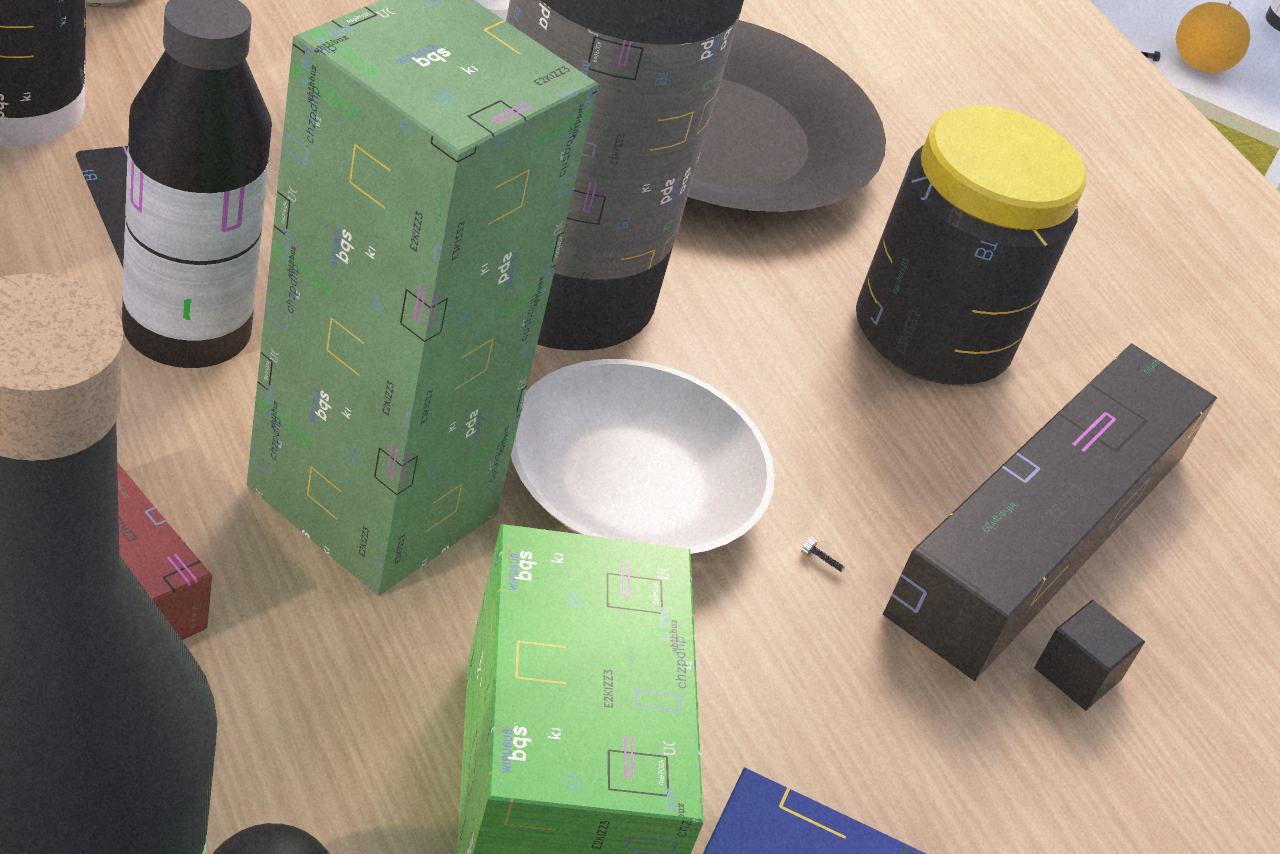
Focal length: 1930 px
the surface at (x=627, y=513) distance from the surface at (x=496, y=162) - 206 mm
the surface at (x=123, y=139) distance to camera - 854 mm
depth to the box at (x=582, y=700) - 592 mm
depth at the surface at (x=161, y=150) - 692 mm
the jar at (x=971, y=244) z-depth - 795 mm
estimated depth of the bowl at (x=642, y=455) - 776 mm
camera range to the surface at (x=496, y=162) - 583 mm
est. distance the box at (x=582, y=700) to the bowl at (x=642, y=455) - 198 mm
